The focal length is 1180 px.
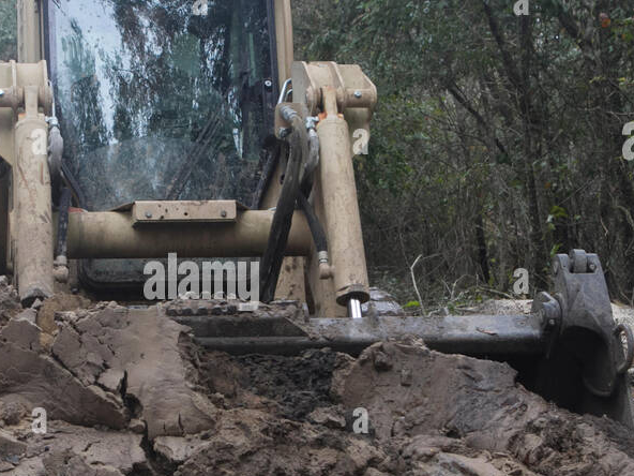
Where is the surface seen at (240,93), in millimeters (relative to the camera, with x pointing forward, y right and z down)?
(6337, -412, -764)

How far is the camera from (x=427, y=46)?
11.0 metres

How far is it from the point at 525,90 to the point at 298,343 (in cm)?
771

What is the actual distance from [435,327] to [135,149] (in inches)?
86.1

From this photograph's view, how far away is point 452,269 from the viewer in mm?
12968

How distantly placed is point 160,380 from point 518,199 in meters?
8.67

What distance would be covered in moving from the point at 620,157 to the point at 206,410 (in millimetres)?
8110

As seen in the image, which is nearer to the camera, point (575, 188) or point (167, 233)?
point (167, 233)

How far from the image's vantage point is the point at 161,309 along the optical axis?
418cm

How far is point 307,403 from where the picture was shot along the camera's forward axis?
163 inches

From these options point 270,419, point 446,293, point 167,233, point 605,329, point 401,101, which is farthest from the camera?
point 401,101

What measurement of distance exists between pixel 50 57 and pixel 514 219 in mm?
7183

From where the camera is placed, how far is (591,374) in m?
4.68

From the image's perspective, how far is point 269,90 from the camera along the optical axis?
6.38m

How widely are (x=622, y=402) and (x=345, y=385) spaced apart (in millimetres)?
1087

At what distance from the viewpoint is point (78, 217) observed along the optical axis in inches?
215

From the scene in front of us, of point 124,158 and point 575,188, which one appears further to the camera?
point 575,188

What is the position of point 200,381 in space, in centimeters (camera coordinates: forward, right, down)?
(403, -40, 49)

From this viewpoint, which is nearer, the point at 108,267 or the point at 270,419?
the point at 270,419

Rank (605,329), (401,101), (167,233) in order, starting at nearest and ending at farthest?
(605,329)
(167,233)
(401,101)

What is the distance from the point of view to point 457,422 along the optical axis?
4.10 m

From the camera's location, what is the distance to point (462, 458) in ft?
12.2

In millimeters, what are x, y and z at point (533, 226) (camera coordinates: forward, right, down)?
(11527, 2053, -95)
